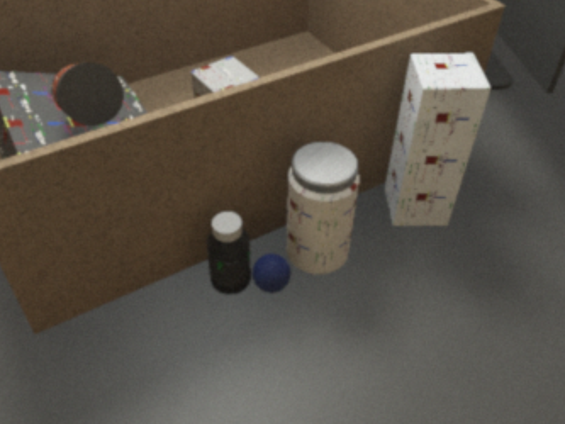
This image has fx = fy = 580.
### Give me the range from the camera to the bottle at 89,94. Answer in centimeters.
54

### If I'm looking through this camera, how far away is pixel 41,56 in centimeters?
82

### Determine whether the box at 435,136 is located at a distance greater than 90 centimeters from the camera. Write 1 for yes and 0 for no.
0

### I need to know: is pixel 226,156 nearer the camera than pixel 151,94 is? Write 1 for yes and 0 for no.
1

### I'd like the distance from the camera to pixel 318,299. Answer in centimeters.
65

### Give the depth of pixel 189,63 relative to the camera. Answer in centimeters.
96

